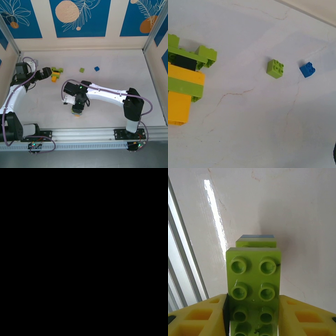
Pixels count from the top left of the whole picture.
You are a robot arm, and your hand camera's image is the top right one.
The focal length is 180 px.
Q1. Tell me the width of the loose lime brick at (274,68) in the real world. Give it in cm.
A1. The loose lime brick at (274,68) is roughly 3.5 centimetres across.

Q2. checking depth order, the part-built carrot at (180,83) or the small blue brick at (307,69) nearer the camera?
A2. Between the small blue brick at (307,69) and the part-built carrot at (180,83), the nearer to the camera turns out to be the part-built carrot.

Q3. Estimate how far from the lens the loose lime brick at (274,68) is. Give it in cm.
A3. The camera sees the loose lime brick at (274,68) at a depth of 38.7 centimetres.

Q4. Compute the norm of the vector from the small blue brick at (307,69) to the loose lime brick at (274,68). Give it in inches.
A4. The real-world distance between the small blue brick at (307,69) and the loose lime brick at (274,68) is approximately 5.0 inches.

